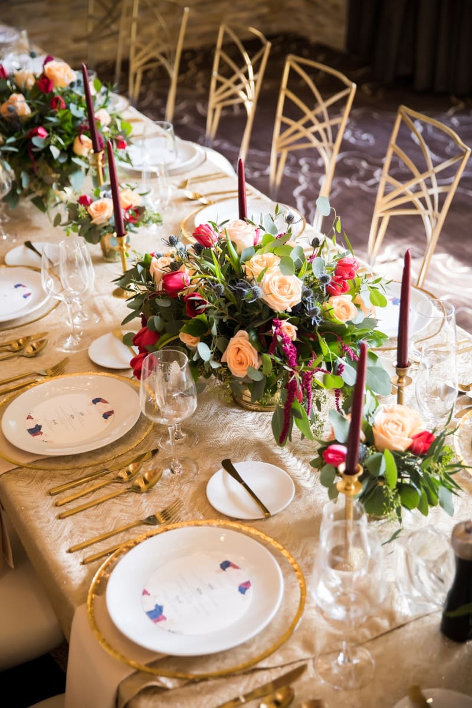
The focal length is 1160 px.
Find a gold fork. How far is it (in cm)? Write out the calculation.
Position in the image: (134, 524)
Edges: (67, 551), (182, 505)
Size in the image = √((182 - 67)² + (551 - 505)²) = 124 px
Real size ≈ 20.6 cm
Depth = focal length × real size / size in the image = 1160 × 20.6 / 124 = 192.7 cm
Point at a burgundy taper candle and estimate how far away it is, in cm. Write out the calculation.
Position in the image: (356, 413)
Edges: (350, 474), (364, 342)
Size in the image = √((364 - 350)² + (474 - 342)²) = 133 px
Real size ≈ 18.6 cm
Depth = focal length × real size / size in the image = 1160 × 18.6 / 133 = 162.2 cm
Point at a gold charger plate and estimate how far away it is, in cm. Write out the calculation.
Position in the image: (225, 657)
Edges: (91, 625), (304, 604)
Size in the image = √((304 - 91)² + (625 - 604)²) = 214 px
Real size ≈ 31.8 cm
Depth = focal length × real size / size in the image = 1160 × 31.8 / 214 = 172.4 cm
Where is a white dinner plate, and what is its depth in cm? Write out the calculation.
Position in the image: (194, 591)
Edges: (106, 601), (281, 580)
Size in the image = √((281 - 106)² + (601 - 580)²) = 176 px
Real size ≈ 27.1 cm
Depth = focal length × real size / size in the image = 1160 × 27.1 / 176 = 178.6 cm
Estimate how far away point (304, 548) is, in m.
1.876
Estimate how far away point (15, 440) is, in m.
2.117
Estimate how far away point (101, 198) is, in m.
2.728
